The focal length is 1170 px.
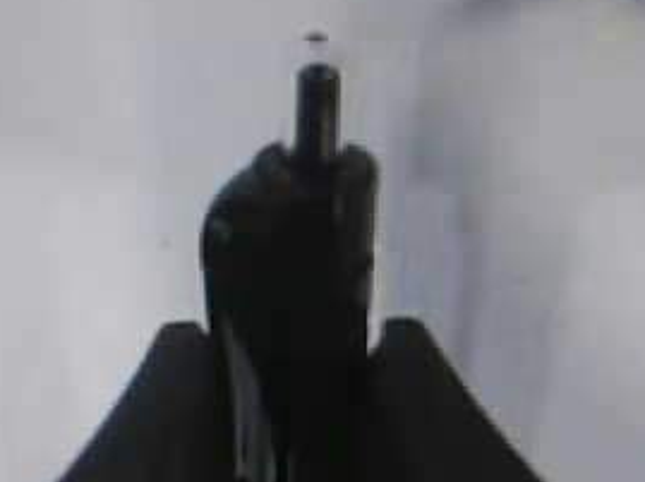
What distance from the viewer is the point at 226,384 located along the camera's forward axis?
109 millimetres

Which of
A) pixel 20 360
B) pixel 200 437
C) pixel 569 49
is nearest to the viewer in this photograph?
pixel 200 437

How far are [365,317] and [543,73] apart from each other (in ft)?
0.173

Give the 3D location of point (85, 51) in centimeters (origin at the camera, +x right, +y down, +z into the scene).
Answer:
(-3.1, -2.5, 15.1)

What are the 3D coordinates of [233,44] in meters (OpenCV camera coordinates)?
(-0.011, -0.025, 0.149)

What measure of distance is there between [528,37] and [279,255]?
0.059m

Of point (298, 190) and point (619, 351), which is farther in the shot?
point (619, 351)

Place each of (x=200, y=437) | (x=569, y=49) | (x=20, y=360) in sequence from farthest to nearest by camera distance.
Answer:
(x=20, y=360), (x=569, y=49), (x=200, y=437)

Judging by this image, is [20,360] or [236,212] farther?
[20,360]

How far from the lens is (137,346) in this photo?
0.550 feet

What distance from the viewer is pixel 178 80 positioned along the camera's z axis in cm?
15.2

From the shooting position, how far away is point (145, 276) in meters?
0.163

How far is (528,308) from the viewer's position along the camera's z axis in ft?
0.530

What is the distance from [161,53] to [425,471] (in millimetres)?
79

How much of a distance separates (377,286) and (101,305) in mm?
39

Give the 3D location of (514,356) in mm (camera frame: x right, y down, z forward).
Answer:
(26, 16, 164)

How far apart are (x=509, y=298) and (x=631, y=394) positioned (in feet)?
0.072

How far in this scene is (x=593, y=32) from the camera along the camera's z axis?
5.75 inches

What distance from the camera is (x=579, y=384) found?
0.166 metres

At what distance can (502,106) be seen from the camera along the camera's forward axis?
0.494ft

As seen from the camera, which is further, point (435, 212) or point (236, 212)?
point (435, 212)

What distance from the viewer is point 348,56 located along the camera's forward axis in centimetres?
14.9
